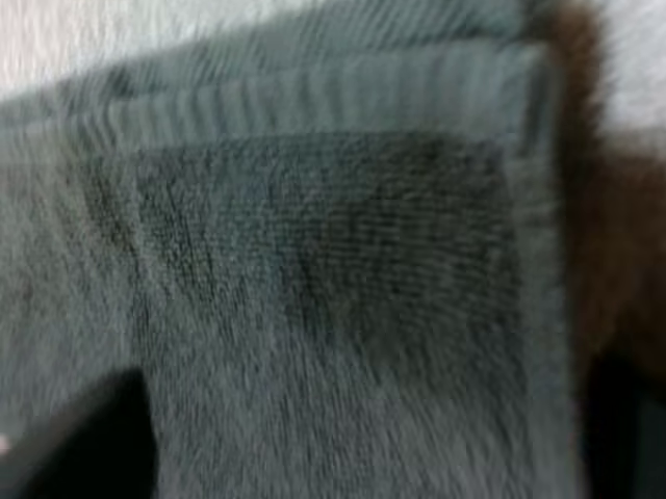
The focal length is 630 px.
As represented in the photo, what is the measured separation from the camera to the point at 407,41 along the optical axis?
0.340 feet

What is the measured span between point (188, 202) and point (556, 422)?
93 millimetres

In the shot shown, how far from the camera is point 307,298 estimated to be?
0.135 m

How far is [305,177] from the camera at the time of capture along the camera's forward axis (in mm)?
125

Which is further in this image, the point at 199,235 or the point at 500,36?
the point at 199,235

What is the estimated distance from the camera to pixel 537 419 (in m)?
0.110

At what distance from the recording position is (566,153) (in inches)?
3.80

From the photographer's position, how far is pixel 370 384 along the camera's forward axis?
13.1 cm

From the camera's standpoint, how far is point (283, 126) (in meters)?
0.125

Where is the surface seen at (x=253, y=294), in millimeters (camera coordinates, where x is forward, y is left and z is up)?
(145, 20, -8)

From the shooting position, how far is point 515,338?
108 mm

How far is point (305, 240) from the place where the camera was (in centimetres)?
13.0

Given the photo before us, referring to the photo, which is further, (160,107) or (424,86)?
(160,107)

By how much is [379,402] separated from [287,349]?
0.025 metres

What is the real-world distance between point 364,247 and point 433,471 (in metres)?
0.048

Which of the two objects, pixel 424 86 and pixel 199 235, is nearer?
pixel 424 86

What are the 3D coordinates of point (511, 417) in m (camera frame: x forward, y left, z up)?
(0.113, -0.030, -0.028)

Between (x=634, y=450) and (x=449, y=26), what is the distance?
67 mm

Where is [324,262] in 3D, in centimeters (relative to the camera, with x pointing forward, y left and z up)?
(12.9, 0.3, -0.1)

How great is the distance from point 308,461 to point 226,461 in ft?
0.110

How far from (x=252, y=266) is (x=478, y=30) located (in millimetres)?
71
